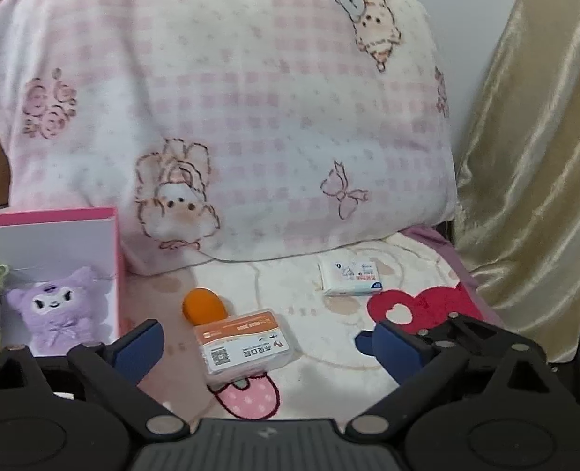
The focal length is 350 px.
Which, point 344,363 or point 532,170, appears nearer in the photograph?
point 344,363

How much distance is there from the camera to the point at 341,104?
42.5 centimetres

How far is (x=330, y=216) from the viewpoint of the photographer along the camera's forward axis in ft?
1.493

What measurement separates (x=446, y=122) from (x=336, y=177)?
0.235 m

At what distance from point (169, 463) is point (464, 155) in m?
0.947

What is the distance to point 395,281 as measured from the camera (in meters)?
0.474

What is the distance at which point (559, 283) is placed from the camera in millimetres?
567

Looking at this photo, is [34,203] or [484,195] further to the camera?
[484,195]

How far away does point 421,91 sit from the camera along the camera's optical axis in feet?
1.519

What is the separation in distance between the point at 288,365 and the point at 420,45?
475 mm

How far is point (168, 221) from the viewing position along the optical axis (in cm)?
36.8

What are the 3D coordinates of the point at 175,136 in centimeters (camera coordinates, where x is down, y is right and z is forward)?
(-11.1, -12.6, 36.6)

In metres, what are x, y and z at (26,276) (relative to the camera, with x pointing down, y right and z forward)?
(0.045, -0.296, 0.312)

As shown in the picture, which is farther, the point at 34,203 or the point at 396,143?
the point at 396,143

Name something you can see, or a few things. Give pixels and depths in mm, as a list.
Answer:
- orange-and-white card box (245, 345): 322 mm
- white tissue pack (350, 277): 437 mm
- orange ball (204, 305): 342 mm
- purple plush (62, 316): 279 mm
- bedspread (308, 323): 394 mm
- pink checked pillow (224, 108): 375 mm

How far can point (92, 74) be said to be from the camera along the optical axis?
29.9cm

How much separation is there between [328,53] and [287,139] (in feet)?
0.417

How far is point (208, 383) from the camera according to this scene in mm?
313
